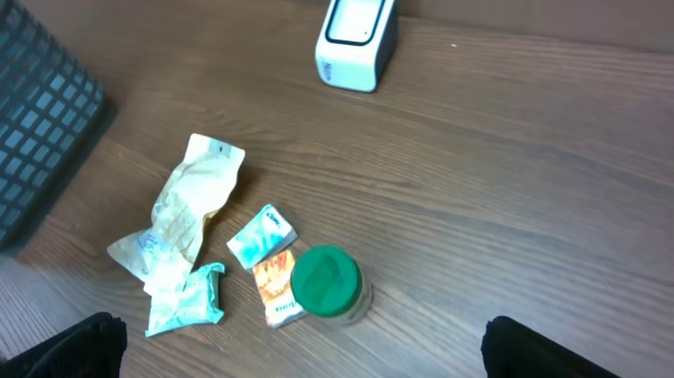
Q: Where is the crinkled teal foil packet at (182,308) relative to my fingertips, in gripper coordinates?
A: Shift 15.8 cm to the left, 23.5 cm down and 27.6 cm forward.
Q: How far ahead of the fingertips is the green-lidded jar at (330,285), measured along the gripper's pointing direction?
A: Looks like 20.2 cm.
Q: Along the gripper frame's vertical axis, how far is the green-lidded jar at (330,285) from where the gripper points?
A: For the arm to point straight at the green-lidded jar at (330,285), its up/down shift in the gripper's frame is 14.1 cm down.
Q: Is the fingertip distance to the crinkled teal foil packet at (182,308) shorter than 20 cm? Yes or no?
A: No.
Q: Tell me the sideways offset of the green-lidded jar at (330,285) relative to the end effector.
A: Maybe 1.7 cm to the right.
